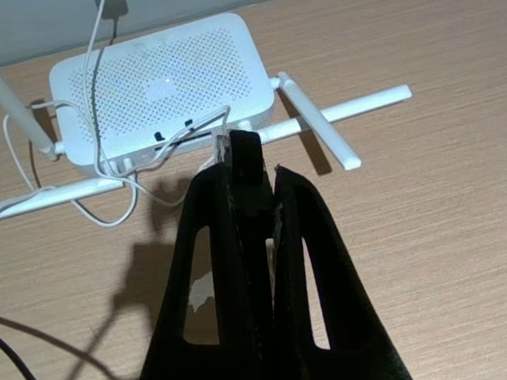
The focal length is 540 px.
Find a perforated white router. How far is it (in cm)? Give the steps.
Pixel: (183, 73)
Edges: (59, 126), (263, 65)
Size in pixels = sqrt((263 - 59)^2 + (126 - 65)^2) = 213 px
Real size: about 20.0 cm
Depth = focal length * real size / size in pixels = 540 * 20.0 / 213 = 50.7 cm
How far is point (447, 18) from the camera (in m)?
0.563
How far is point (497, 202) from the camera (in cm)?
48.6
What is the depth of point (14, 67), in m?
0.566
